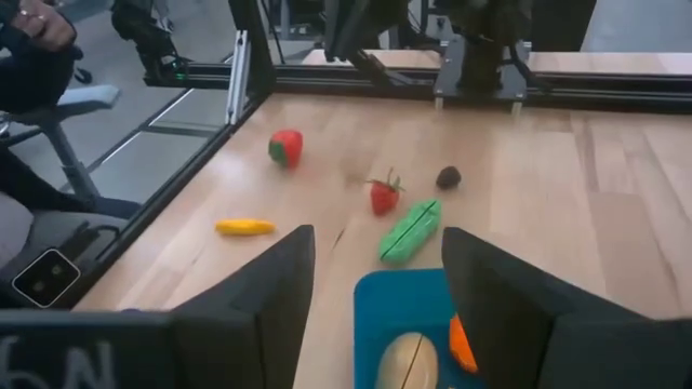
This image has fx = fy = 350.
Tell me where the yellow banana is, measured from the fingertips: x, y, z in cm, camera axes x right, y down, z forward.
(-13.0, 1.7, 27.4)

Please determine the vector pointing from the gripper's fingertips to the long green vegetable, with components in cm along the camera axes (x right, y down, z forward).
(5.6, 1.4, 22.2)

